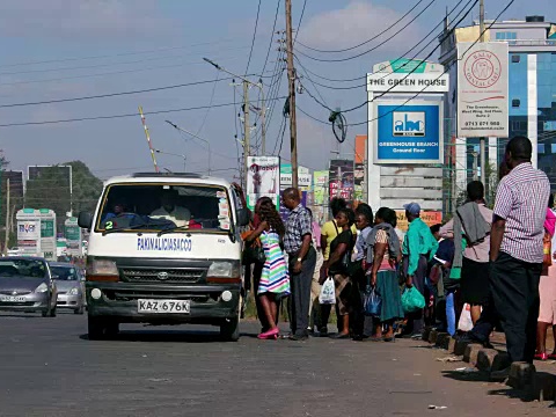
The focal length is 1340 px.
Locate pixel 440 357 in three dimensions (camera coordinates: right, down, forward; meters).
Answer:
(1.75, 1.60, 14.39)

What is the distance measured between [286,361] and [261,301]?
440cm

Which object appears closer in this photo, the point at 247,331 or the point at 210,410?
the point at 210,410

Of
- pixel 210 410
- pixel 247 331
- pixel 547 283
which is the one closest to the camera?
pixel 210 410

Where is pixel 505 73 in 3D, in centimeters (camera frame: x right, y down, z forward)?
(556, -330, 3273)

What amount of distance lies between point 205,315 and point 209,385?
5.43 m

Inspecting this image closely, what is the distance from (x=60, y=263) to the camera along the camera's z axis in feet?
130

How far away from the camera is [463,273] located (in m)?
13.5

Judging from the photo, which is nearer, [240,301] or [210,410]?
[210,410]

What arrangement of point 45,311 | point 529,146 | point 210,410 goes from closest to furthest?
point 210,410 → point 529,146 → point 45,311

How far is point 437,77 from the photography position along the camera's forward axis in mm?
73588

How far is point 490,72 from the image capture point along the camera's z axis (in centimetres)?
3213

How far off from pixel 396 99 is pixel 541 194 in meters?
52.3

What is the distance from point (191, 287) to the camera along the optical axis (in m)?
16.0

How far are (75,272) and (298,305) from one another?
76.7ft

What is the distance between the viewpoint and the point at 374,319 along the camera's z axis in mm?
17776

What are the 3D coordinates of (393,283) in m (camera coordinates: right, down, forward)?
(1.48, 0.96, 17.23)

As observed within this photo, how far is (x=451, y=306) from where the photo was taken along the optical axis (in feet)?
53.0

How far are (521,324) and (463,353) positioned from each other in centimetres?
365

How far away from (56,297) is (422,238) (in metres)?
16.8

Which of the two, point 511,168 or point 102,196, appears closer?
point 511,168

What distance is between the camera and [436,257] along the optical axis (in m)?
17.1

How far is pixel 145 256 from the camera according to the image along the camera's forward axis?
16.0 metres
